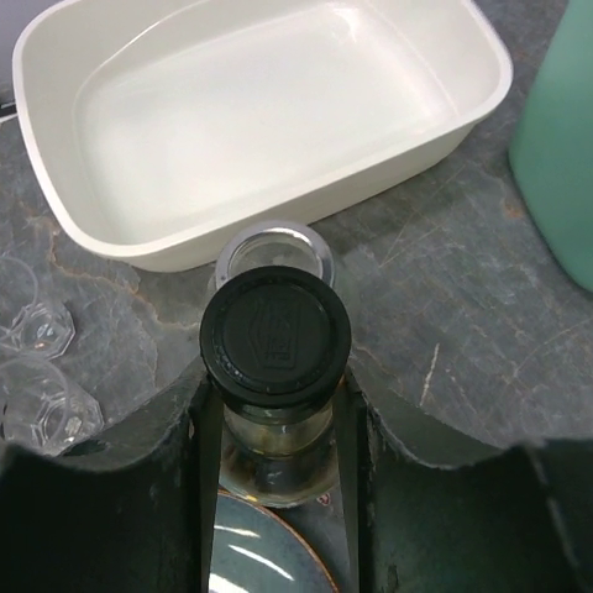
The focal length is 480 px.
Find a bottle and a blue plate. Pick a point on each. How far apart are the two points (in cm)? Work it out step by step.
Bottle: pixel (276, 328), depth ≈ 10.3 cm
Blue plate: pixel (261, 556), depth ≈ 31.1 cm
Offset across the image ≈ 16.2 cm
Depth offset = 31.1 - 10.3 = 20.8 cm
Distance = √(offset across the image² + depth offset²) = √(16.2² + 20.8²) = 26.4 cm
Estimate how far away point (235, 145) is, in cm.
44.0
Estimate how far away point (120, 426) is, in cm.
8.7
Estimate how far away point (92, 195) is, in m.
0.410
